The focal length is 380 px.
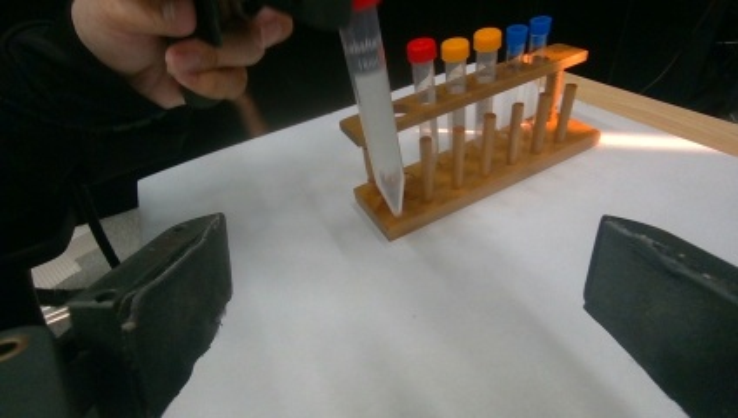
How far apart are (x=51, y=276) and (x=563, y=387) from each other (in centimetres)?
162.6

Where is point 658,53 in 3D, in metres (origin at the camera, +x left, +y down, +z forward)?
(-0.937, -0.501, 1.211)

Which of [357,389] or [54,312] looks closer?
[357,389]

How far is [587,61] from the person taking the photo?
134.9 cm

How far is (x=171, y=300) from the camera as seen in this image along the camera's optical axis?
70 millimetres

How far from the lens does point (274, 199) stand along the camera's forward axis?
38.0 cm

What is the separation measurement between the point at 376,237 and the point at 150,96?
0.190 m

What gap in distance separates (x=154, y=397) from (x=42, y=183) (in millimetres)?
307

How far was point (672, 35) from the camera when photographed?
1167 mm

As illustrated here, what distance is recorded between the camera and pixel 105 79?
22.0 cm

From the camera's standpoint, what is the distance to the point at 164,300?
6.8cm

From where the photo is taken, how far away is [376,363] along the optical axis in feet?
0.760

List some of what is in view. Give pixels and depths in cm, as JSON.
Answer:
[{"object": "tube", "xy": [375, 105], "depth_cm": 16.9}]

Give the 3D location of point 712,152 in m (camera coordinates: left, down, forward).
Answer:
(-0.310, -0.050, 0.338)

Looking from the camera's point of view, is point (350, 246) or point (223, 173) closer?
point (350, 246)

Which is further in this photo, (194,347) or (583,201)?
(583,201)

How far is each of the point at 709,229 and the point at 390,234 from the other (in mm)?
233

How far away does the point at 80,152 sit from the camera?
27.1 cm
